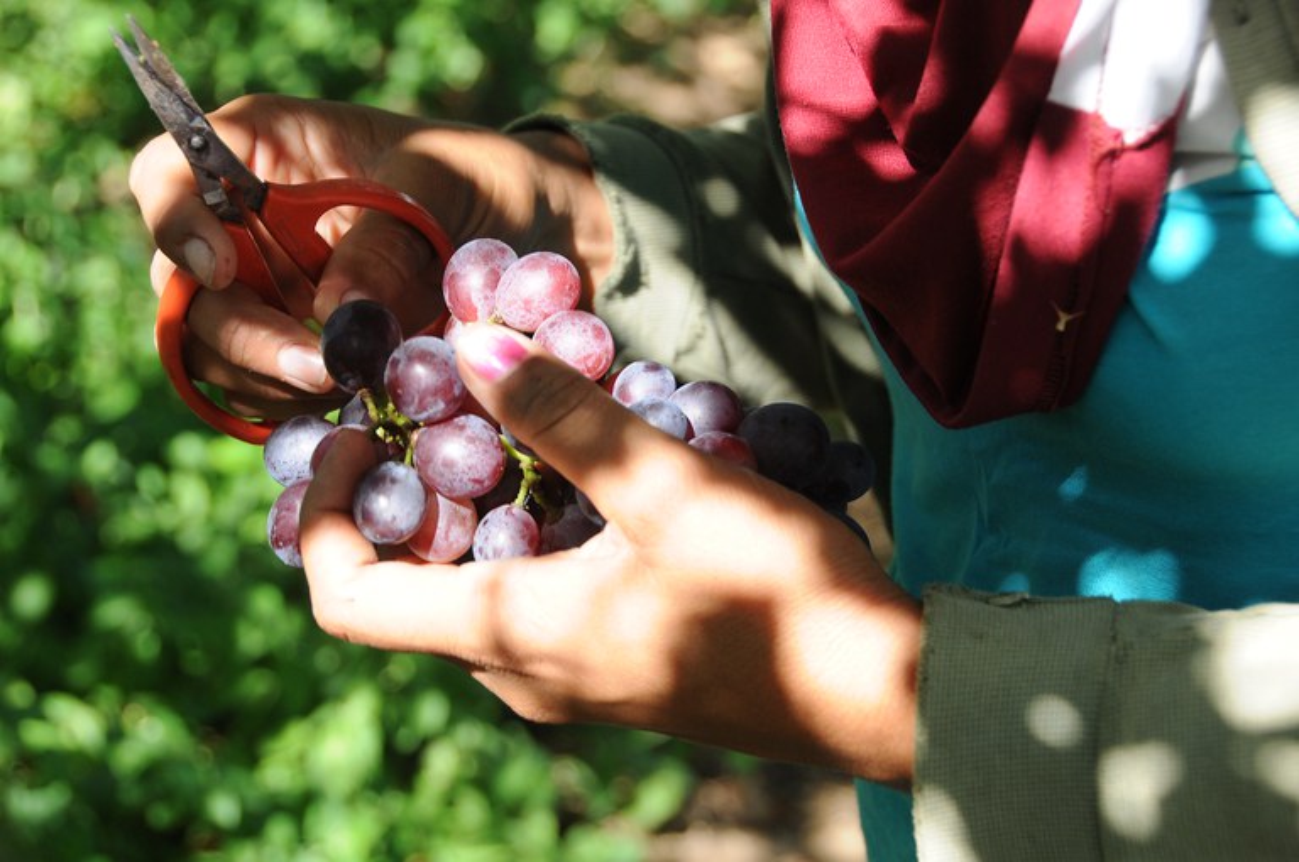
- wondering how long the bunch of grapes seen at (477,457) is
[inches]
- 6 in.
- Estimate the real-world distance between the red grape seen at (425,379) and the scissors seen at (249,223). [inches]
- 4 in.
- How broad is the red grape seen at (425,379), in inches?
- 1 in.
- Is the breadth of the scissors seen at (249,223) smaller than 1.9 in?
- No.
- The bunch of grapes seen at (477,457) width, in inches?
- 3 in.
- how far is it the bunch of grapes seen at (477,457) to the dark purple grape seen at (359,343)
[inches]
- 2 in.
